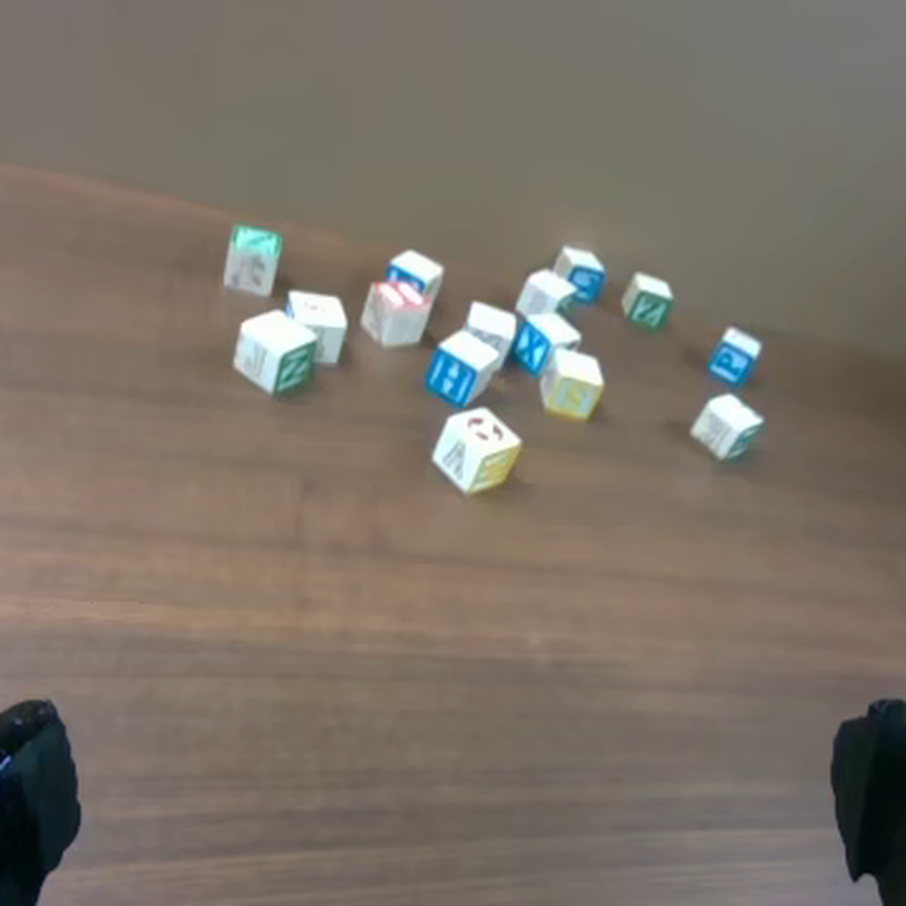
### How far in the gripper's pointing direction does the W-marked cube @ <575, 386> lie beyond the fingertips?
40.8cm.

### Does the end effector need a leftward or rightward shift to align with the W-marked cube @ <575, 386>?
Right.

